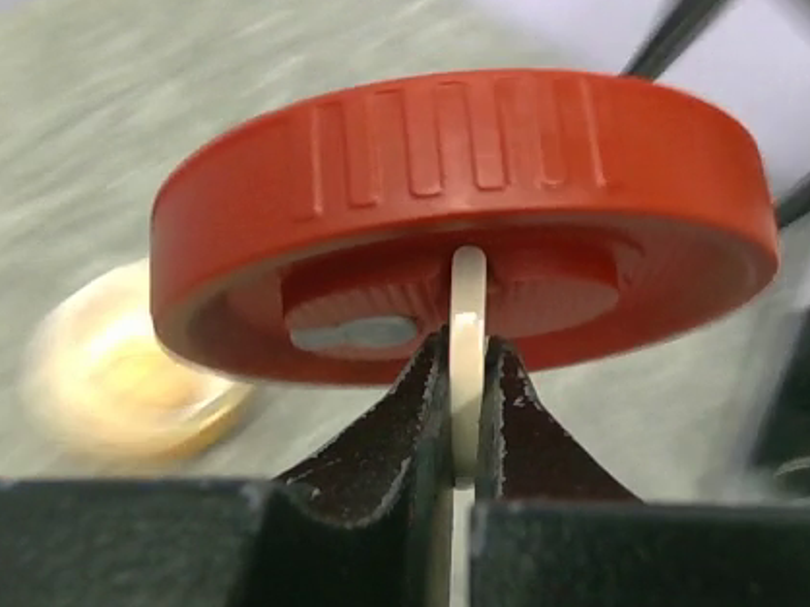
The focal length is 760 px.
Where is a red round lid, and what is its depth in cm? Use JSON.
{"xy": [471, 210], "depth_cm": 9.6}
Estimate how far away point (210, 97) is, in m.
0.651
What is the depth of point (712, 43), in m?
0.820
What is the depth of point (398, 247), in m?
0.130
